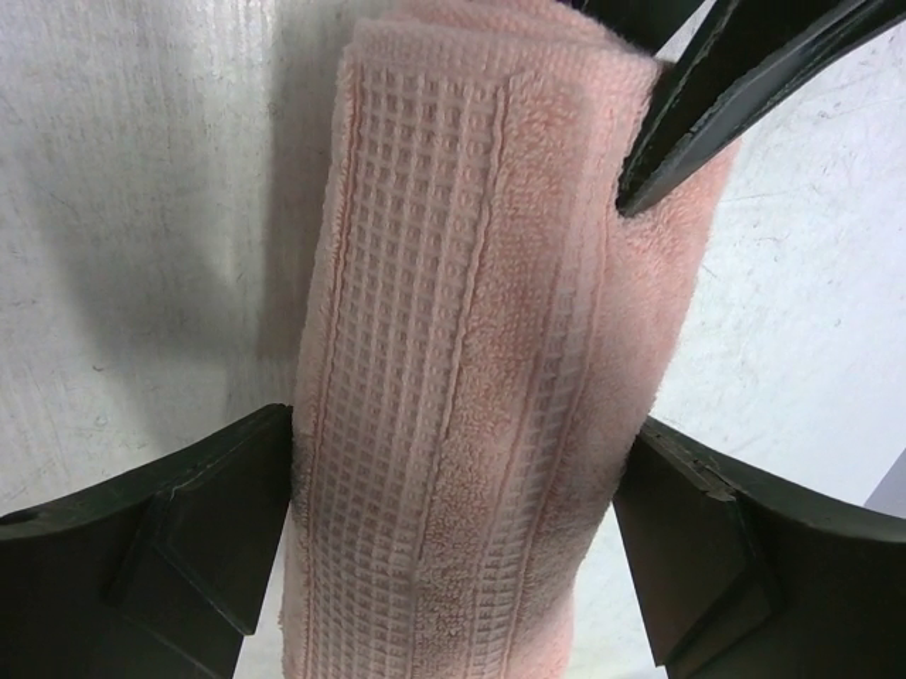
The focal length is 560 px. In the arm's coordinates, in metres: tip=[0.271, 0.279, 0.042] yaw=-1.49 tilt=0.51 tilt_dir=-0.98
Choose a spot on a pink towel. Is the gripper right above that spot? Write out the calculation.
Pink towel: at (496, 318)
Where the gripper would land: (439, 407)
Offset right in the image ≈ -0.004 m
Offset up in the image ≈ 0.049 m
Image right, in the arm's axes = (cos(yaw), sin(yaw)) = (cos(-1.49), sin(-1.49)) = (0.081, -0.997)
Image up, in the arm's axes = (-sin(yaw), cos(yaw)) = (0.997, 0.081)
Move = offset right × image right + offset up × image up = -0.004 × (0.081, -0.997) + 0.049 × (0.997, 0.081) = (0.049, 0.008) m
Goal = tip + move = (0.271, 0.279) + (0.049, 0.008) = (0.320, 0.287) m
Distance to move = √(0.049² + 0.008²) = 0.050 m
Lined up (within 0.02 m)? 0.050 ≥ 0.02, so no
